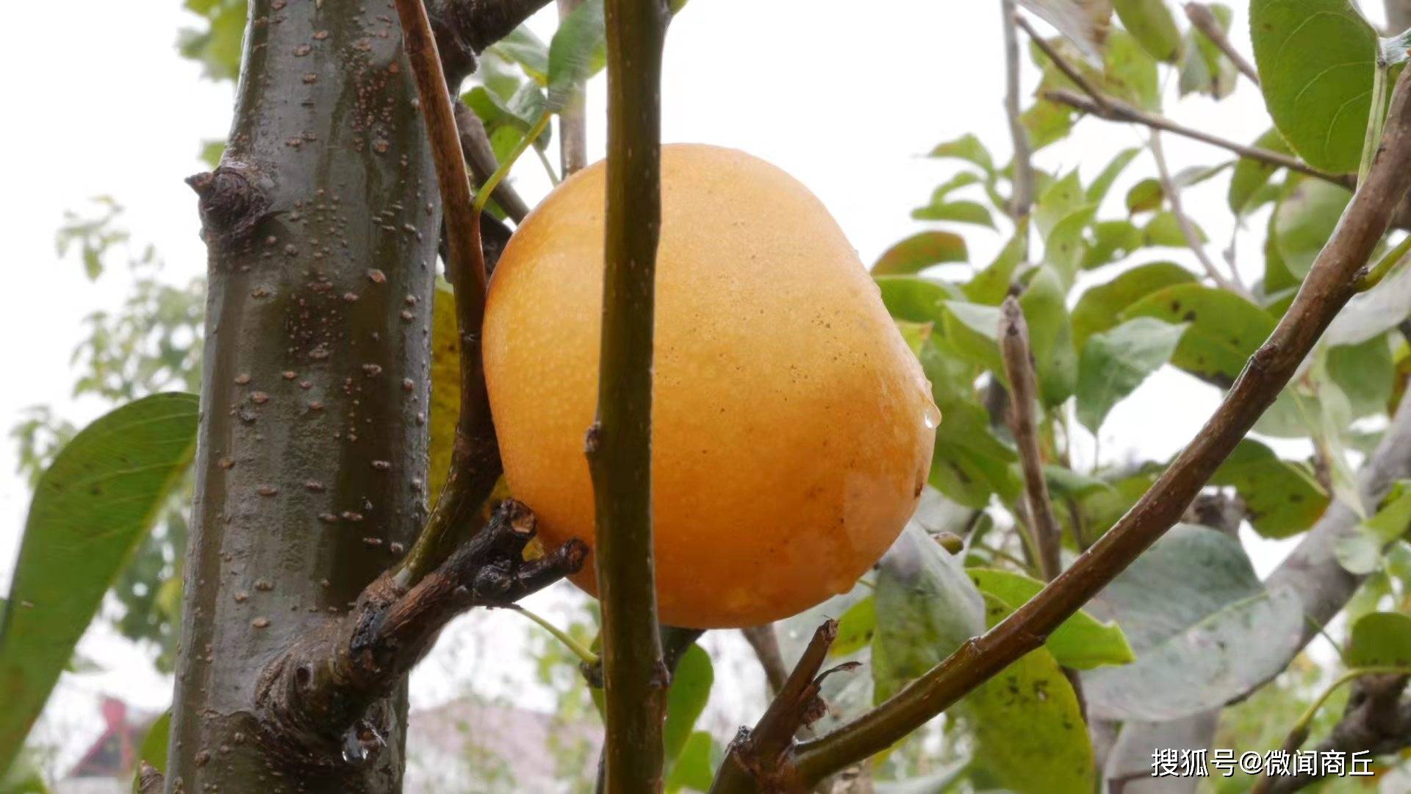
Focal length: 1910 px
Camera-to-yellow pear at column 725, row 390 range?
(A) 60 cm
(B) 33 cm

(B)

camera to the thin twig at column 1029, row 452 distance pls
(A) 49 cm
(B) 27 cm

(A)

How long would the branch at column 394, row 640 be if I held it up to a ruler?
(A) 2 cm
(B) 1 cm
(C) 4 cm
(D) 7 cm

(D)

Please estimate how far the green leaf at column 1193, row 629 lies from the branch at column 394, row 640.
(A) 271 cm
(B) 28 cm
(C) 128 cm
(D) 60 cm

(B)

Determine whether the green leaf at column 1193, row 629 is narrower than 3 cm.
(A) Yes
(B) No

(B)

Could you tell me the width of the yellow pear at column 725, row 390?
(A) 18 cm
(B) 9 cm

(B)

